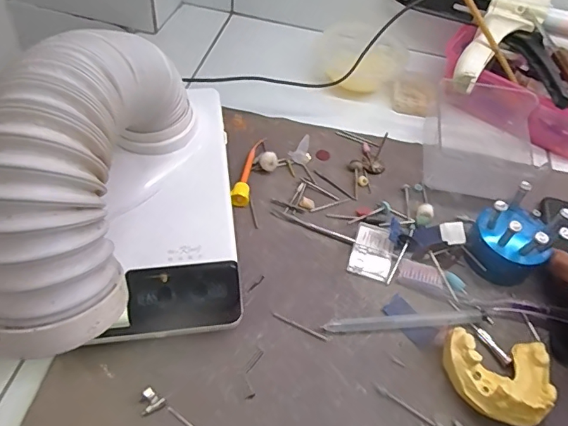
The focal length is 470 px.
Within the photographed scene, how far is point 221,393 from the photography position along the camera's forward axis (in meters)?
0.33

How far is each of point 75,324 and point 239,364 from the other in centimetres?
17.0

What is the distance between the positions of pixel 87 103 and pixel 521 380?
0.34 meters

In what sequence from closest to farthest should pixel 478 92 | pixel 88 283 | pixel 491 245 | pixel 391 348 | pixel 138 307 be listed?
pixel 88 283, pixel 138 307, pixel 391 348, pixel 491 245, pixel 478 92

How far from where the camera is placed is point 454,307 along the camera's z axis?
0.38 m

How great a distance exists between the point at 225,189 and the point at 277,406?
6.08 inches

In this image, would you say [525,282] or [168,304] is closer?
[168,304]

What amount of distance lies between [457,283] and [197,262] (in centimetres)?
21.5

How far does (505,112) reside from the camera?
1.535 ft

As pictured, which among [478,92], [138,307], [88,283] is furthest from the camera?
[478,92]

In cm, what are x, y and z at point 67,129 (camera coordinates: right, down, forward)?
(-9.0, -3.5, 18.8)

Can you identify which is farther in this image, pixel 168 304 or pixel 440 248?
pixel 440 248

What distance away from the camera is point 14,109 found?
18.0cm

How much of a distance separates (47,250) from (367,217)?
0.975 feet

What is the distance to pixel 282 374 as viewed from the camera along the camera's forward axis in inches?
13.42

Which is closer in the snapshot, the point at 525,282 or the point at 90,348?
the point at 90,348

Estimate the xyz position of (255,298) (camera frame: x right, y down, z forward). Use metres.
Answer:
(-0.023, 0.066, 0.372)

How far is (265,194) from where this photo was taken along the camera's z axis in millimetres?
432

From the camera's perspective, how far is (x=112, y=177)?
333 mm

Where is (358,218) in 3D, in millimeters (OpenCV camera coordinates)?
(67, 4, 424)

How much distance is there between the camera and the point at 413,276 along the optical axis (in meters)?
0.39

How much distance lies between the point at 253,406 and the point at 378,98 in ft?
1.18

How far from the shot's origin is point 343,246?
410mm
